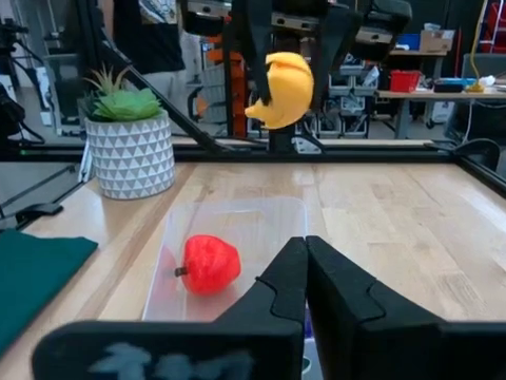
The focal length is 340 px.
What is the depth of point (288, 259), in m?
0.09
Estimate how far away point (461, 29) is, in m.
3.68
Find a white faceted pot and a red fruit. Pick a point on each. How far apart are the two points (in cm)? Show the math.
White faceted pot: pixel (132, 146), depth ≈ 53.0 cm
Red fruit: pixel (209, 270), depth ≈ 32.6 cm
Offset across the image ≈ 21.5 cm
Depth offset = 53.0 − 32.6 = 20.4 cm
Straight-line distance = √(offset across the image² + depth offset²) = √(21.5² + 20.4²) = 29.6 cm
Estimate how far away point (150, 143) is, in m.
0.55
